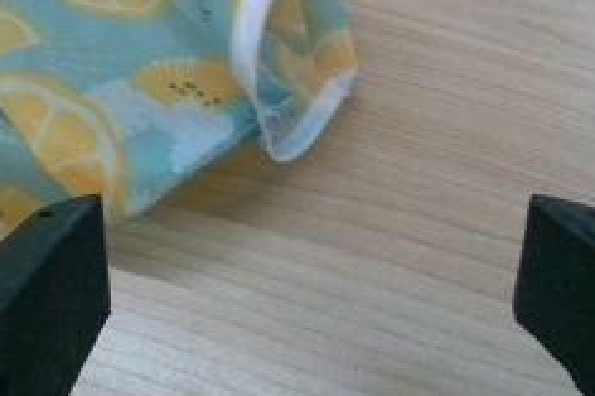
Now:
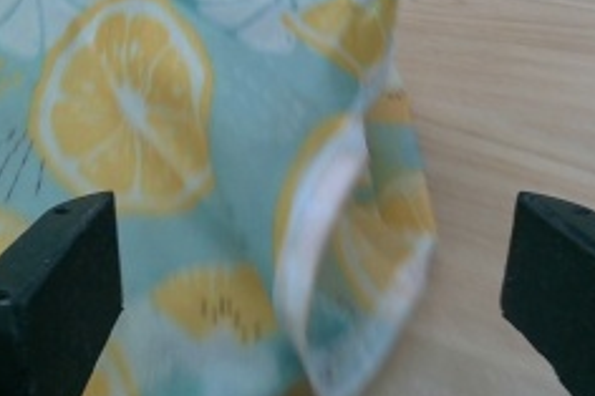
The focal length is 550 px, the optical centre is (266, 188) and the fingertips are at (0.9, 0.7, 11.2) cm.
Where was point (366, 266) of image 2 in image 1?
[303, 79]
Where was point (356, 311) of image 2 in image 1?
[296, 99]
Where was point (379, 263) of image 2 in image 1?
[314, 76]
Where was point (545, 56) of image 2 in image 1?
out of view
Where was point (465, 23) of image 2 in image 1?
out of view
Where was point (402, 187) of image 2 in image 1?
[331, 39]
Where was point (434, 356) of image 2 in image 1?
[356, 158]
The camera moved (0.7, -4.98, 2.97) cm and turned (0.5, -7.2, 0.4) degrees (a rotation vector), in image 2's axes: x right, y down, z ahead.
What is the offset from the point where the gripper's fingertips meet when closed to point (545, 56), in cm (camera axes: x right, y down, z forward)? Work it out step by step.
Match in image 1: out of view, so can't triangulate
Estimated depth ≈ 19.2 cm
Right of the camera = (x − centre x) × depth ÷ focal length = (545 − 266) × 19.2 ÷ 550 = 9.7 cm
Down from the camera = (y − centre y) × depth ÷ focal length = (56 − 188) × 19.2 ÷ 550 = -4.6 cm
From the fingertips = (right, down, depth) − fingertips = (9.7, -4.6, 19.2) − (0.9, 0.7, 11.2) = (8.8, -5.3, 8.0) cm
Would the fingertips close on that exact spot? no
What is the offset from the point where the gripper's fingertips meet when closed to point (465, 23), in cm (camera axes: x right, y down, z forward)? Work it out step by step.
Match in image 1: out of view, so can't triangulate
Estimated depth ≈ 20.7 cm
Right of the camera = (x − centre x) × depth ÷ focal length = (465 − 266) × 20.7 ÷ 550 = 7.5 cm
Down from the camera = (y − centre y) × depth ÷ focal length = (23 − 188) × 20.7 ÷ 550 = -6.2 cm
From the fingertips = (right, down, depth) − fingertips = (7.5, -6.2, 20.7) − (0.9, 0.7, 11.2) = (6.6, -6.9, 9.5) cm
Would the fingertips close on that exact spot? no
